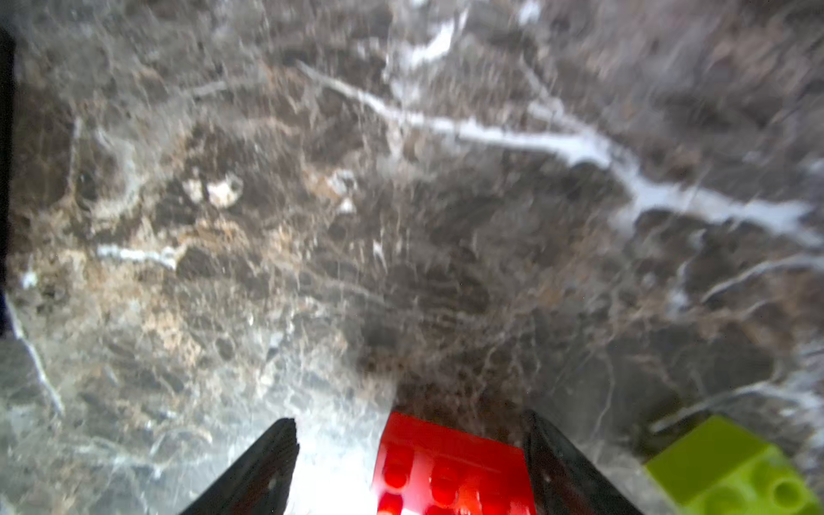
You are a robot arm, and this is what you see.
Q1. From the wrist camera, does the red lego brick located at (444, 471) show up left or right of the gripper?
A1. right

